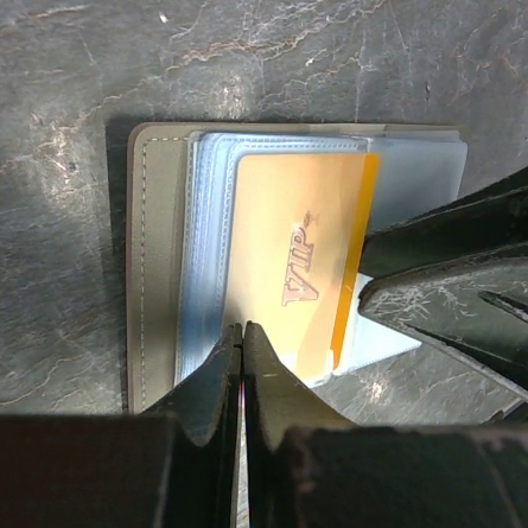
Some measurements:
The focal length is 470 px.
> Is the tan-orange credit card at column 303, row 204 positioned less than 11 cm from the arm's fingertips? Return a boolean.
true
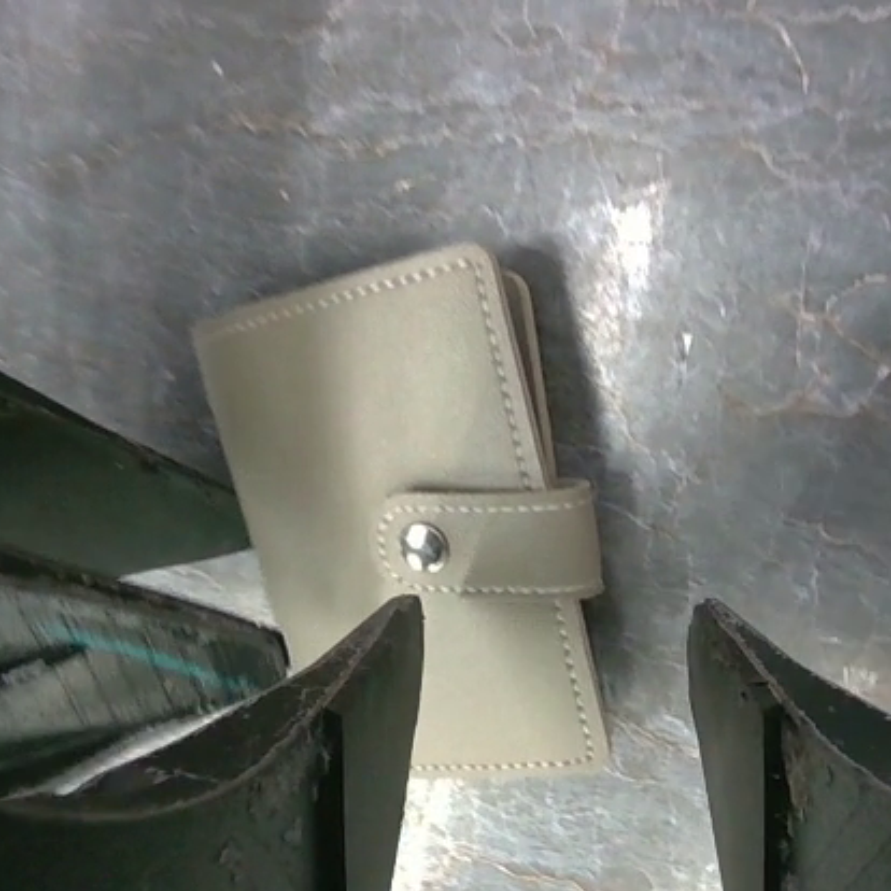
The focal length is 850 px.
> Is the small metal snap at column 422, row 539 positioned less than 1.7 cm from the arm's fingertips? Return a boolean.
false
